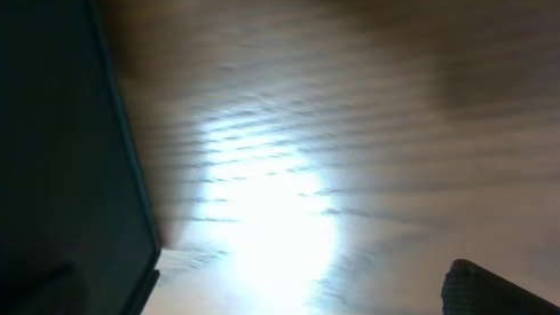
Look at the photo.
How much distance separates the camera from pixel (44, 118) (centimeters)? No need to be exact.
The depth is 10 centimeters.
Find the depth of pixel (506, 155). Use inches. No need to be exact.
Its depth is about 5 inches.
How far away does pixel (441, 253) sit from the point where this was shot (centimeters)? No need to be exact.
Roughly 16 centimeters.
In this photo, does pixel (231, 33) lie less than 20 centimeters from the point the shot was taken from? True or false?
true
